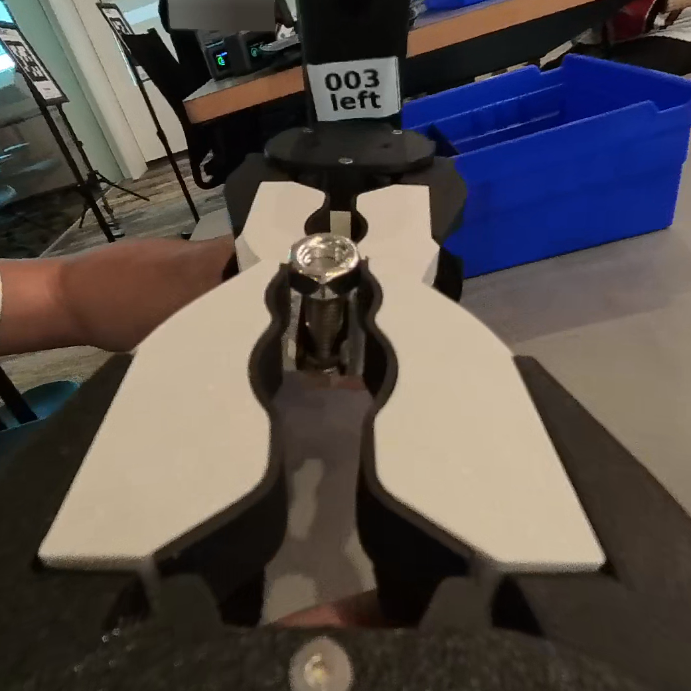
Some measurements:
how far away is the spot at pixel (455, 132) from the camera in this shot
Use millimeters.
538 millimeters.

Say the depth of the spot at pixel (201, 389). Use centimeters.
8.6 centimeters.

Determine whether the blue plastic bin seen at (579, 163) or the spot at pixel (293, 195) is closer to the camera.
The spot at pixel (293, 195).

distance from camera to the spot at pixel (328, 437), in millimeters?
320 millimeters.

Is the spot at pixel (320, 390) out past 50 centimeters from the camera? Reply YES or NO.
NO.

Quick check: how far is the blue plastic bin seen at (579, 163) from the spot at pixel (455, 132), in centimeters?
20.5 centimeters.

